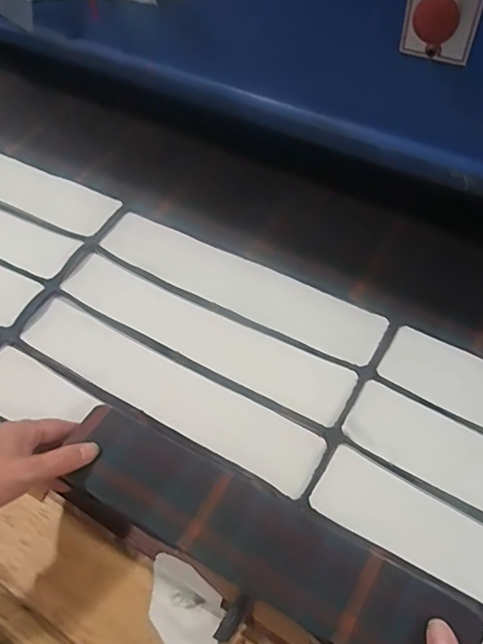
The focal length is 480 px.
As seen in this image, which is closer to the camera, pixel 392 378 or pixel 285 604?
pixel 285 604

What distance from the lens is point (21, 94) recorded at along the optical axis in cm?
81.0

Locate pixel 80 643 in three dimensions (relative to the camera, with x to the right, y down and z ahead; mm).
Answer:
(-145, 290, 427)

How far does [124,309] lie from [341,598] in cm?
37.4

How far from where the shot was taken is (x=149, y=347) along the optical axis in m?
0.53

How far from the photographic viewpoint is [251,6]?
0.53 m

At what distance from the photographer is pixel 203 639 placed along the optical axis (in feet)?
1.38

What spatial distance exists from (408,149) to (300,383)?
0.26 meters

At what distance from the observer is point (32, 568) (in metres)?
0.47

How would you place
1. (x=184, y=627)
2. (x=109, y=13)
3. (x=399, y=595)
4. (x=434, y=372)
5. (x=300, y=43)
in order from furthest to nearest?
1. (x=109, y=13)
2. (x=300, y=43)
3. (x=434, y=372)
4. (x=184, y=627)
5. (x=399, y=595)

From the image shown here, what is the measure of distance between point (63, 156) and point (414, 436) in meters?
0.64

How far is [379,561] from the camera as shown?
371 millimetres

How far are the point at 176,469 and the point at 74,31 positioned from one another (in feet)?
1.97

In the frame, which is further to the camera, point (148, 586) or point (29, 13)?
point (29, 13)

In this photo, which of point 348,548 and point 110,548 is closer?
point 348,548

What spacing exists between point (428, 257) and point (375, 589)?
0.36 metres

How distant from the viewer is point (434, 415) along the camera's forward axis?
46.9 centimetres

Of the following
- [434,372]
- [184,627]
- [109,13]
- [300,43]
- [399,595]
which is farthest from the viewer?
[109,13]

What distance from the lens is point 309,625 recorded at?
359 millimetres

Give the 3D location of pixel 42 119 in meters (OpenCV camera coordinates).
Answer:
(-0.316, -0.321, 0.786)

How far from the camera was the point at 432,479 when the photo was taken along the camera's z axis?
1.436 feet

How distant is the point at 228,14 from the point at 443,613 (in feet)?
2.01

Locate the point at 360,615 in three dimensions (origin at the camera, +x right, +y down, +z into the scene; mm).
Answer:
(91, 224, 357)
